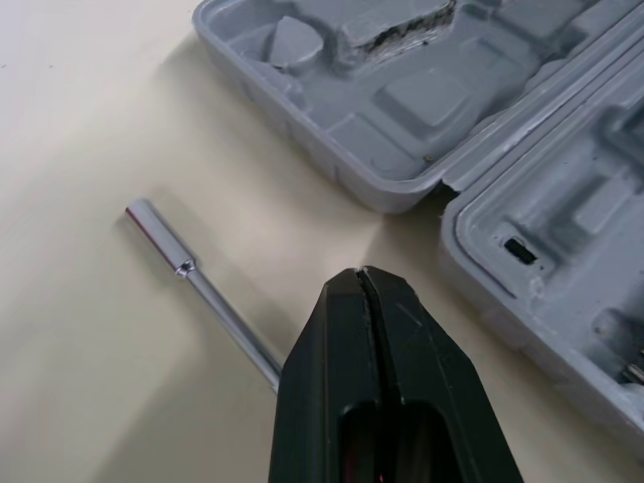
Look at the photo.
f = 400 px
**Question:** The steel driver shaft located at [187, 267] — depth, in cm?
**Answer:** 12.4

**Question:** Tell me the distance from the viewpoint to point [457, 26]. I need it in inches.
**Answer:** 7.0

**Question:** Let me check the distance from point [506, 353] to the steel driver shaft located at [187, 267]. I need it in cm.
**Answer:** 10.0

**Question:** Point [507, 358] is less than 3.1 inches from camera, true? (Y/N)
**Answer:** N

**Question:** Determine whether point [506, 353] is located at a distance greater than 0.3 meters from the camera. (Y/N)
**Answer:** N

